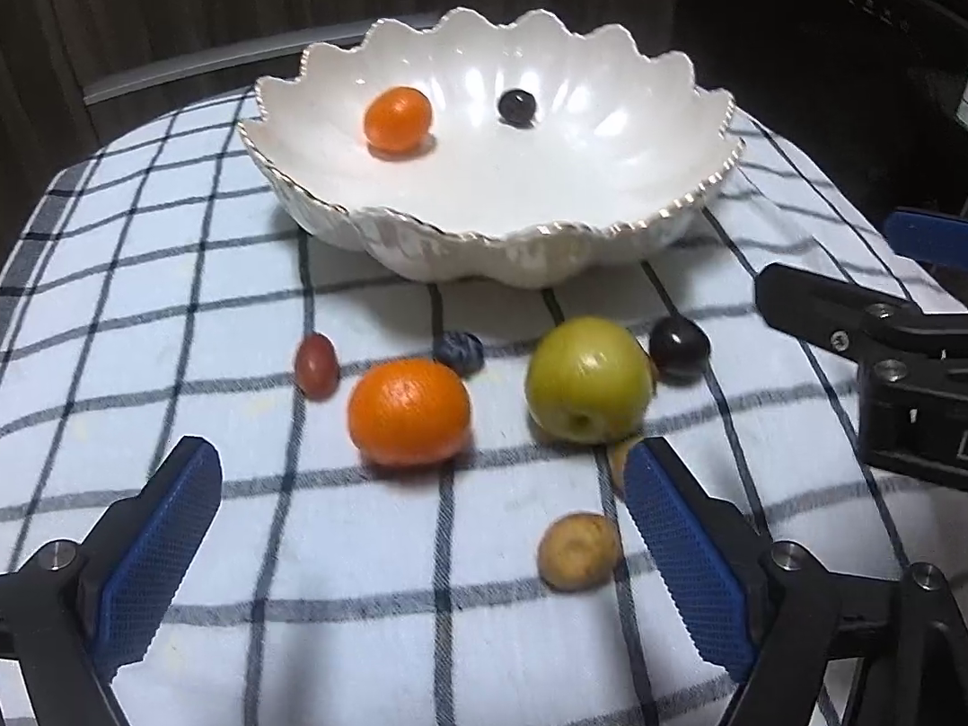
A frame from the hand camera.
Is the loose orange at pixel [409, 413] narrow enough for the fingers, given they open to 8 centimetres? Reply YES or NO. YES
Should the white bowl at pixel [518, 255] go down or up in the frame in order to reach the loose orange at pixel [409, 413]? down
